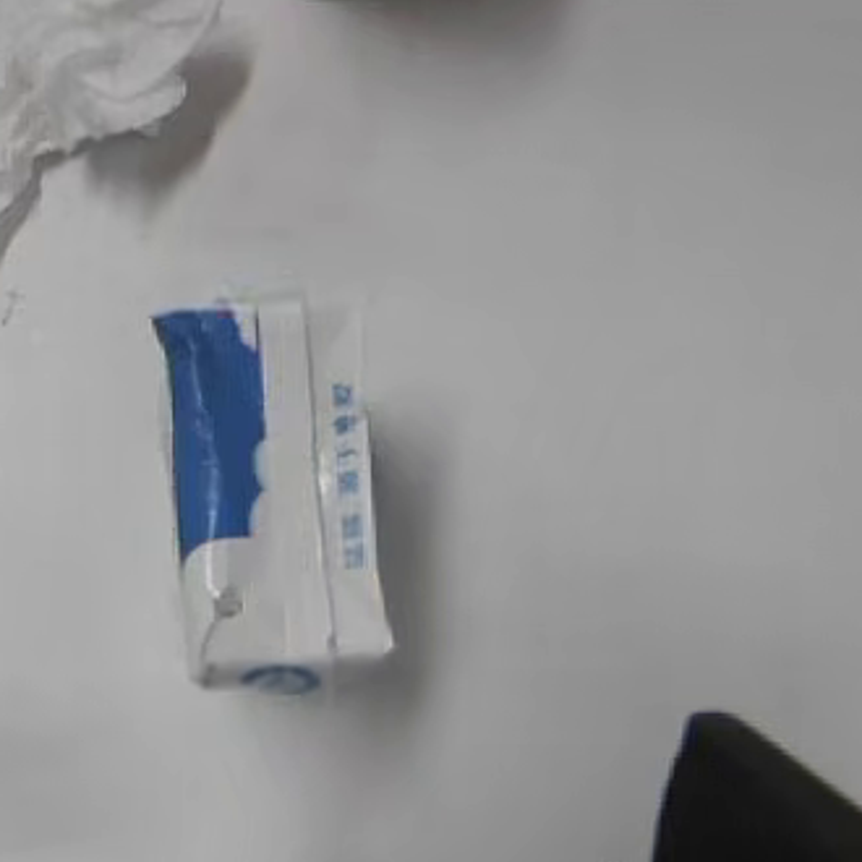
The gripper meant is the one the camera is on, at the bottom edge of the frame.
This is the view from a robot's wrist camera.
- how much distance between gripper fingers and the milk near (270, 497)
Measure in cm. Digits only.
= 9.8
